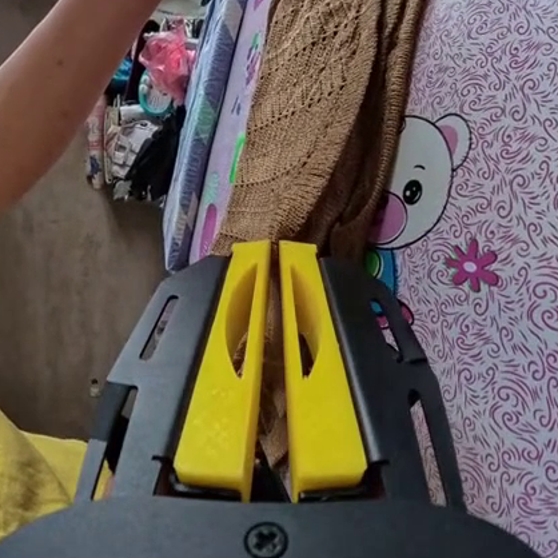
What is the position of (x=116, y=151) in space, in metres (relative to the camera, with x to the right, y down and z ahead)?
(-1.058, -0.817, 2.215)

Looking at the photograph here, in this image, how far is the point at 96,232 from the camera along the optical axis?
127.27 inches

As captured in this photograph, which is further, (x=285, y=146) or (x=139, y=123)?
(x=139, y=123)

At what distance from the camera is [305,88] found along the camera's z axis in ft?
1.432

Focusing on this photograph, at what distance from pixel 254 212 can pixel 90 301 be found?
3.321m

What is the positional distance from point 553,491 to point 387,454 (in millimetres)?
169

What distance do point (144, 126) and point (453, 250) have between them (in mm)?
2360

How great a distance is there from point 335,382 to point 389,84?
32.2 cm

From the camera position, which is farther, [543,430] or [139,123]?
[139,123]

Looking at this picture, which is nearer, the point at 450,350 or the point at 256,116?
the point at 450,350

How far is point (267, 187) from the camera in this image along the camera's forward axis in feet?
1.681

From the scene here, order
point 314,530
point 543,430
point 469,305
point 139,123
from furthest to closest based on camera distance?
point 139,123 > point 469,305 > point 543,430 > point 314,530

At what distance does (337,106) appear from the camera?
14.44 inches

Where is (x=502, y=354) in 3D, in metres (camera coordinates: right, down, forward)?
(0.132, 0.046, 0.199)

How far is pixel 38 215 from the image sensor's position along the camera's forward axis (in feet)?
9.896

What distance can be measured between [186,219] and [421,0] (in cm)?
111.0

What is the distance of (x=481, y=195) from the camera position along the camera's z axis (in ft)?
0.733

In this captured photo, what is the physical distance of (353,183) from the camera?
352 millimetres

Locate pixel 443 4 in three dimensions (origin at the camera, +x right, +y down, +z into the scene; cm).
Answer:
(14.6, -23.2, 25.3)

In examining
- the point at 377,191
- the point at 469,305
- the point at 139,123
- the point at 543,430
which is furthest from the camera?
the point at 139,123

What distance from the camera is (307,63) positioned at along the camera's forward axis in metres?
0.433

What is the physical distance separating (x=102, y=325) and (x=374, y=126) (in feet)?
11.876

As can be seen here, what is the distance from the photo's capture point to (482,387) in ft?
0.685
